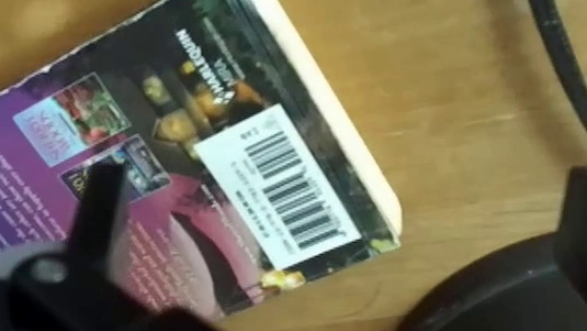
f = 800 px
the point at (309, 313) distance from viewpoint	32.2 centimetres
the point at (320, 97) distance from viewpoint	23.7 centimetres
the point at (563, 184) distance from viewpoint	28.9 centimetres
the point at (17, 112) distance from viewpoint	23.9 centimetres
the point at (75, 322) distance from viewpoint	10.2 centimetres
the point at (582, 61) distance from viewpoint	26.3 centimetres
